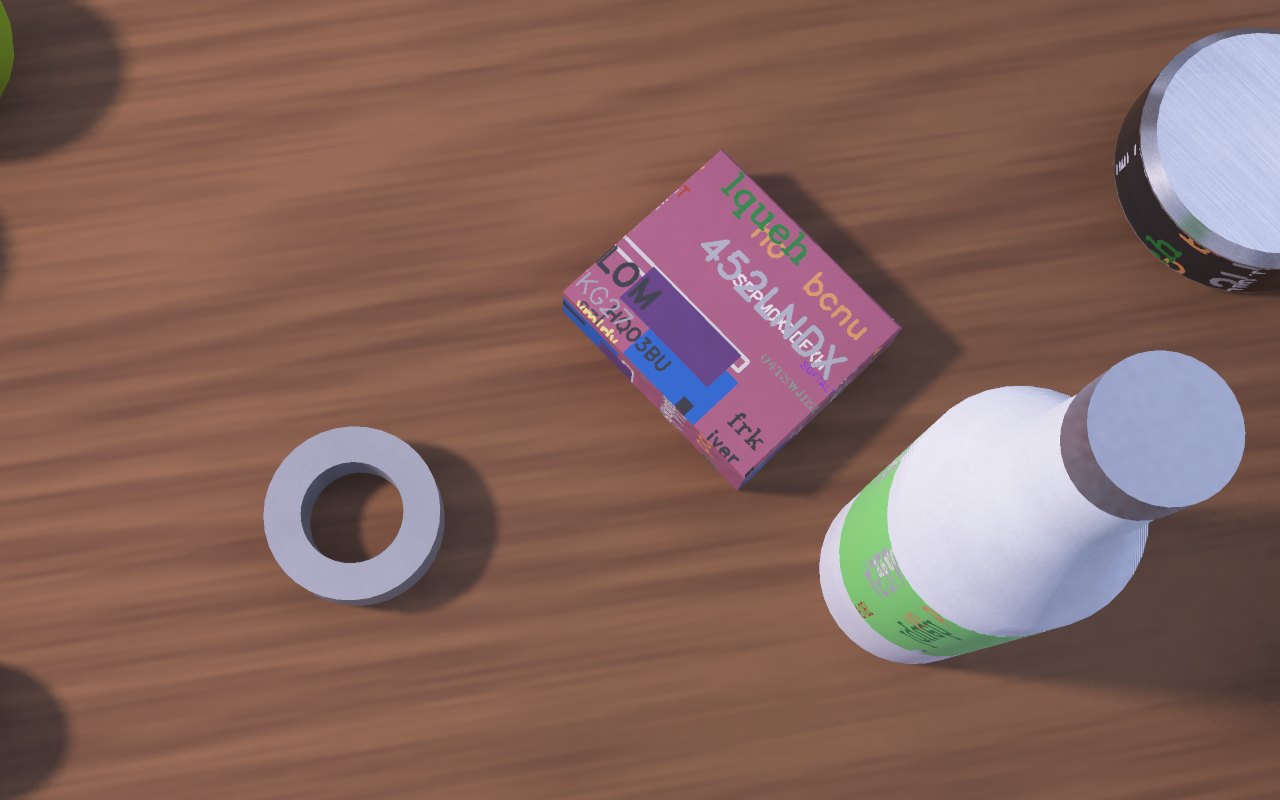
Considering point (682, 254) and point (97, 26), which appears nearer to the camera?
point (682, 254)

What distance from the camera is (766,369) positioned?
51.2 centimetres

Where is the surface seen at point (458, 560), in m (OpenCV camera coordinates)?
(-0.059, 0.052, 0.520)

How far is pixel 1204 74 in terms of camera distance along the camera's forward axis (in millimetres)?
531

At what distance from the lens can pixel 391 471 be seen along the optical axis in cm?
50.6

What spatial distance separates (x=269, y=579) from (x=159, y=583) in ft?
0.114

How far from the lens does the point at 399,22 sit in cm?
56.0

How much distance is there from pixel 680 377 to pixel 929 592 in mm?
139

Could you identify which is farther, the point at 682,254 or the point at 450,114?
the point at 450,114

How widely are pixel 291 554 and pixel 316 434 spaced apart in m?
0.046

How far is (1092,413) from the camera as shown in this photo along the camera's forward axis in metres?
0.300

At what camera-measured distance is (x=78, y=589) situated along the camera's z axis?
51.3 cm

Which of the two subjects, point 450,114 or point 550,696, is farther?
point 450,114

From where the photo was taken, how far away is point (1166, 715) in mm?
519

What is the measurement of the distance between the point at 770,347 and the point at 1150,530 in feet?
0.466

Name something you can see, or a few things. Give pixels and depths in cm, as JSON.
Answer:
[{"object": "box", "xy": [729, 318], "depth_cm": 51.5}, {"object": "bottle", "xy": [1026, 508], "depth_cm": 34.4}]

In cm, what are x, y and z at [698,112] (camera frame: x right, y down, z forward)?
(2.0, -10.0, 55.8)

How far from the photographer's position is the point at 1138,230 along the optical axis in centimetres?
54.7
